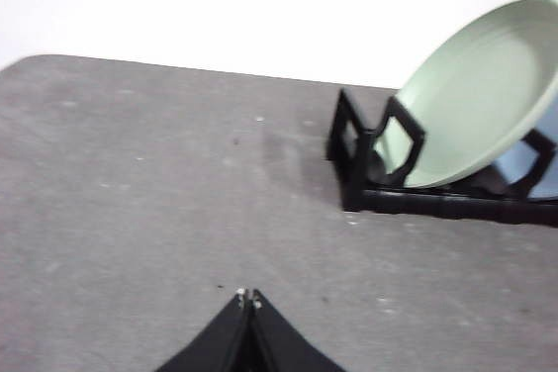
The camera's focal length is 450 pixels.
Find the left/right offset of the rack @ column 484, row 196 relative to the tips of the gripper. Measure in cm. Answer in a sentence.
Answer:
With respect to the gripper tips, the lateral displacement of the rack @ column 484, row 196 is 22.1 centimeters right.
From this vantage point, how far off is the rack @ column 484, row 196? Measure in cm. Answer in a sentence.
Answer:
Relative to the camera, the rack @ column 484, row 196 sits at a depth of 42.6 centimeters.
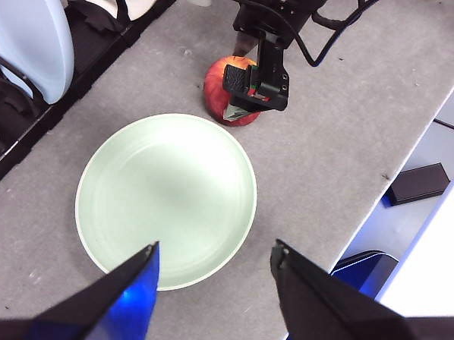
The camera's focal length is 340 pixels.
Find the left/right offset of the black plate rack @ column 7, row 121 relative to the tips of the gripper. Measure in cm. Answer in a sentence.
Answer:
With respect to the gripper tips, the lateral displacement of the black plate rack is 27.0 centimeters left.
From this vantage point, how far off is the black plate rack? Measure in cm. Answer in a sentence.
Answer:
Relative to the camera, the black plate rack sits at a depth of 44.7 centimeters.
